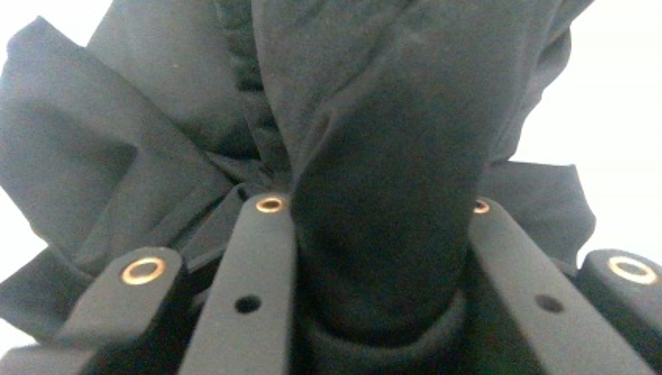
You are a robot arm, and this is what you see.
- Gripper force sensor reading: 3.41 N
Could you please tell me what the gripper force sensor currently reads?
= The gripper force sensor reads 3.41 N.
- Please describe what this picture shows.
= A close-up view shows a robot gripper with dark fingers and copper-colored rings around a bunched dark cloth, against a bright white background.
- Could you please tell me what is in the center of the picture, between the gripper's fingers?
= It is a piece of dark, black or charcoal fabric, bunched up in folds.
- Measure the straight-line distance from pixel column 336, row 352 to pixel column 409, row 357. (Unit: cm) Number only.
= 1.4
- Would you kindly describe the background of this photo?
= The background is a plain, bright white area.
